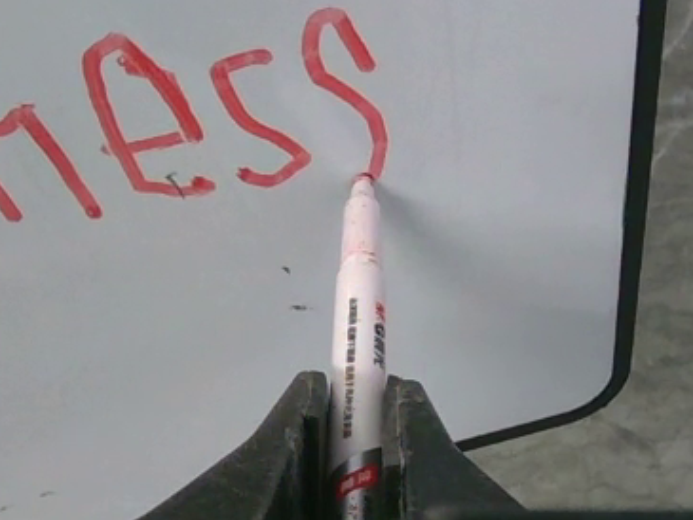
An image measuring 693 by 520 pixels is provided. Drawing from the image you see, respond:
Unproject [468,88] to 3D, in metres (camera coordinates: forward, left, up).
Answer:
(0.174, -0.026, 0.036)

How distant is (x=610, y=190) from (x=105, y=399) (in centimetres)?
14.3

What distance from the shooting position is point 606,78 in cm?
17.6

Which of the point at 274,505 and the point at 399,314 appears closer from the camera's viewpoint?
the point at 274,505

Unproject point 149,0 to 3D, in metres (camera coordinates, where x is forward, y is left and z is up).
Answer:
(0.153, 0.035, 0.046)

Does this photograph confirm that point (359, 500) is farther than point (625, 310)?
No

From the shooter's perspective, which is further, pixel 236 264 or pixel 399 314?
pixel 399 314

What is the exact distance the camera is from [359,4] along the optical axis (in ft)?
0.519

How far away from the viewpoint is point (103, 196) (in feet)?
0.596

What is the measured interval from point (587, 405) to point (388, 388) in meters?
0.140

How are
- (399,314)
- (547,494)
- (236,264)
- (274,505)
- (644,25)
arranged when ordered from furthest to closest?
(547,494) → (399,314) → (236,264) → (644,25) → (274,505)

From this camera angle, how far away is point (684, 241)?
30.0 cm

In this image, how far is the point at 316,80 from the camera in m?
0.169

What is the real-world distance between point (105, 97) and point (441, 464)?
0.103m

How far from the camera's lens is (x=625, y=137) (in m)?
0.188

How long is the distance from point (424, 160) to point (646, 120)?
0.169ft

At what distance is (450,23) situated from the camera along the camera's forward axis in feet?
0.535

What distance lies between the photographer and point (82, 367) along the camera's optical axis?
8.49 inches

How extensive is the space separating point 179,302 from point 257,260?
0.90 inches

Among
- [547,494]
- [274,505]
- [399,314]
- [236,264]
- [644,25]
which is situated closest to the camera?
[274,505]

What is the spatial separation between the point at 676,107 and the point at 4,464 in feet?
0.869

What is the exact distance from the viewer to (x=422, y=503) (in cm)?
8.8

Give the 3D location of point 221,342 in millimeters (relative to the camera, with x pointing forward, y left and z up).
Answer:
(217, 32, -22)
